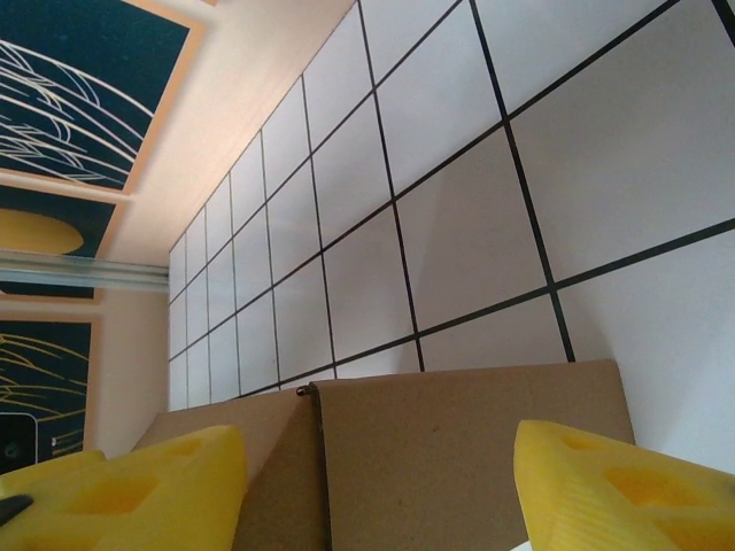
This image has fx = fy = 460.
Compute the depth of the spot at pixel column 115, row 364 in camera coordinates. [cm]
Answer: Depth: 81.0 centimeters.
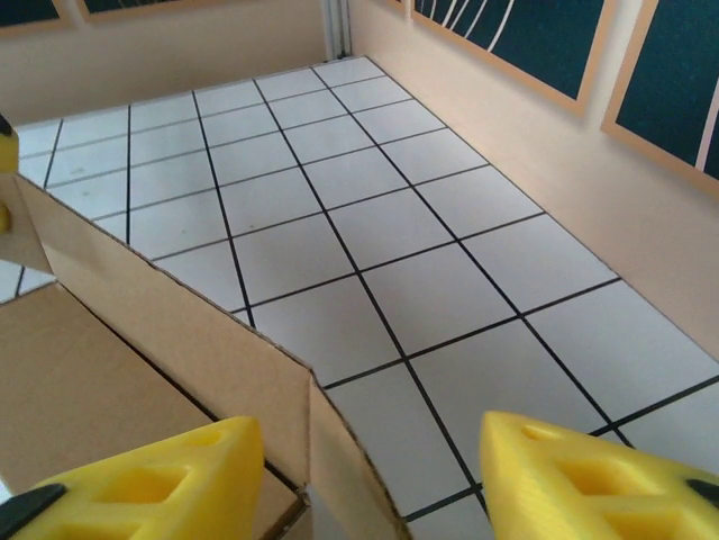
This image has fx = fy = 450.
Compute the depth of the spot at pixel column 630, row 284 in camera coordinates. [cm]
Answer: Depth: 36.0 centimeters.
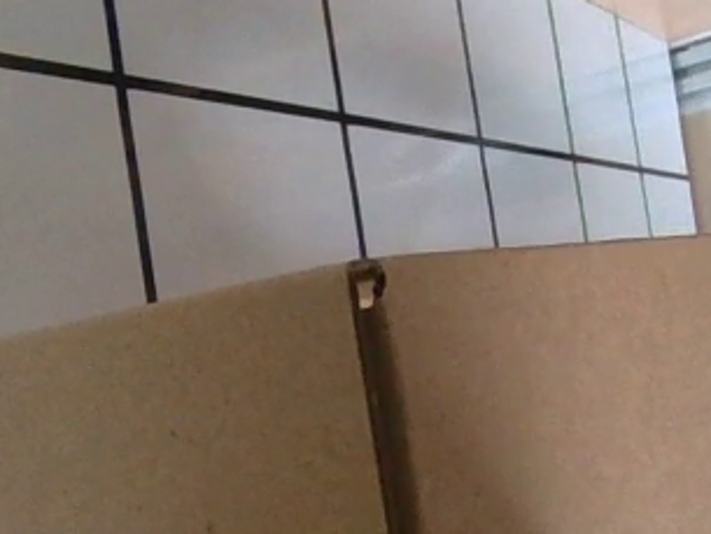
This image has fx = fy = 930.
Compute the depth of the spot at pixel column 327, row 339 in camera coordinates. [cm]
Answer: Depth: 8.1 centimeters.
